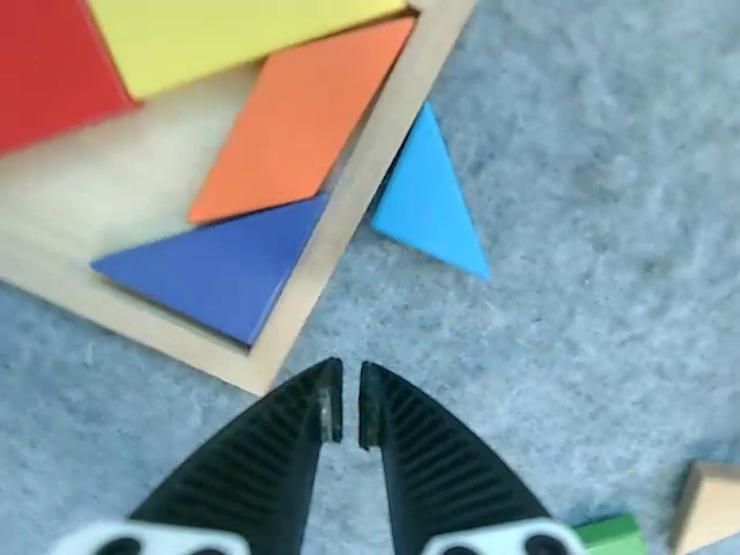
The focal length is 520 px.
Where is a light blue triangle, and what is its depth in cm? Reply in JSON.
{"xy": [426, 205], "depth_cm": 13.5}
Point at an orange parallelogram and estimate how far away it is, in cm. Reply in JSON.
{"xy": [302, 120], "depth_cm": 12.7}
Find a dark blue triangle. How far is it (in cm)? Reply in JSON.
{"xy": [226, 268], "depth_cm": 14.0}
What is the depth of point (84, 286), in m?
0.143
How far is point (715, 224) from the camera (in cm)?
14.5
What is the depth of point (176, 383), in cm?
16.0
